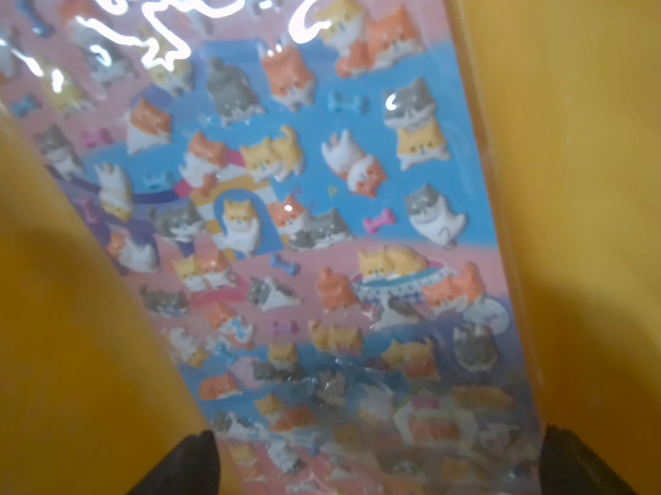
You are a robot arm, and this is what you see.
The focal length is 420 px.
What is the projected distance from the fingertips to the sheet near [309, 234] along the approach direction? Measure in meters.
0.026 m
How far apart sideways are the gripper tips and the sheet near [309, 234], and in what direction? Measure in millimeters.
18 mm left
